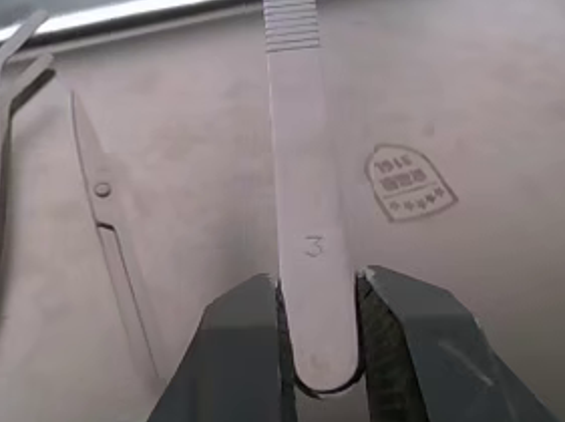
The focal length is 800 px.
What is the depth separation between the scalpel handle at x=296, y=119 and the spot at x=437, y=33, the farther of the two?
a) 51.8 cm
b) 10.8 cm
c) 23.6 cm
b)
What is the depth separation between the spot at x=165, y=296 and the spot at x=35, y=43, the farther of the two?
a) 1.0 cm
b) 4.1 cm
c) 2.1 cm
b)
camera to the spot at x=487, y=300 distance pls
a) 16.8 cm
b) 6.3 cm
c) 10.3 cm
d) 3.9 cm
a)
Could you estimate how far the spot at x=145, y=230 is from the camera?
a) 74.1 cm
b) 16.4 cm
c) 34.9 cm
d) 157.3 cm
b)
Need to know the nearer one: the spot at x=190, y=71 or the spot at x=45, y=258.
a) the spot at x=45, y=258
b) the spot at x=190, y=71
a)
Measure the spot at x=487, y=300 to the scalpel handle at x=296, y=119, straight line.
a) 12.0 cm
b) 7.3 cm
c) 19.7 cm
b)
